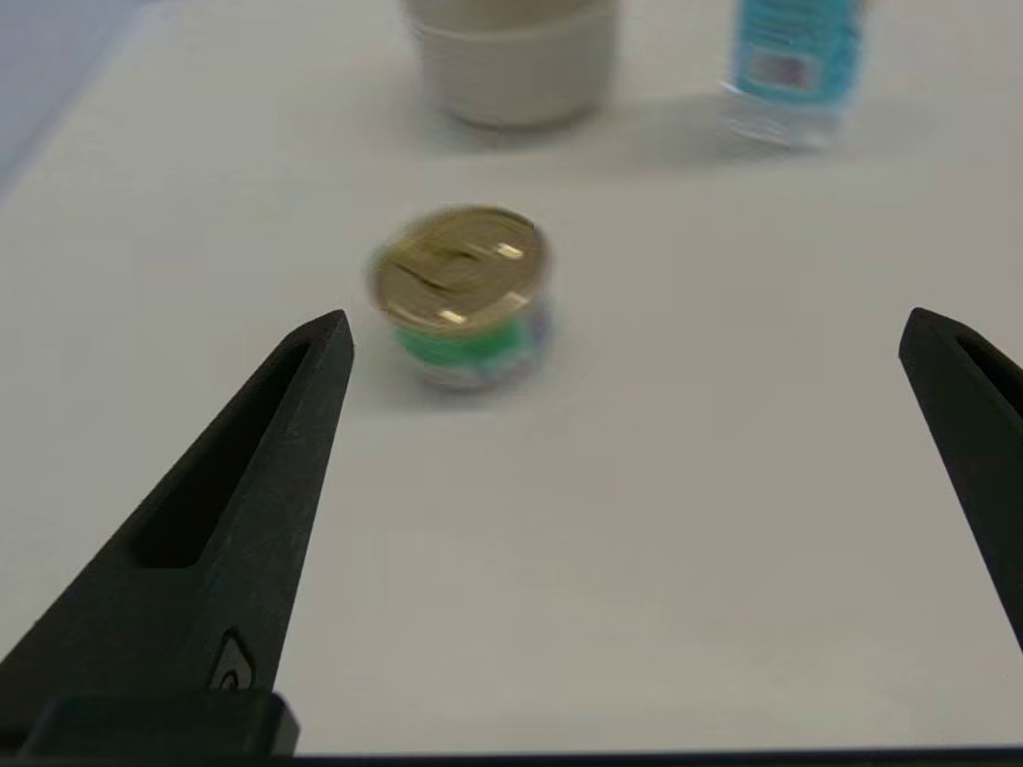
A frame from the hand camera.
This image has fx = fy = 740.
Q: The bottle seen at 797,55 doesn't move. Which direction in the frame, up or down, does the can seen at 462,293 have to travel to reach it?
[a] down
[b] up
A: b
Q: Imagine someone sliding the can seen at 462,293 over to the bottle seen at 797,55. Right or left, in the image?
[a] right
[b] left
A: a
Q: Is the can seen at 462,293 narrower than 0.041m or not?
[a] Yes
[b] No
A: b
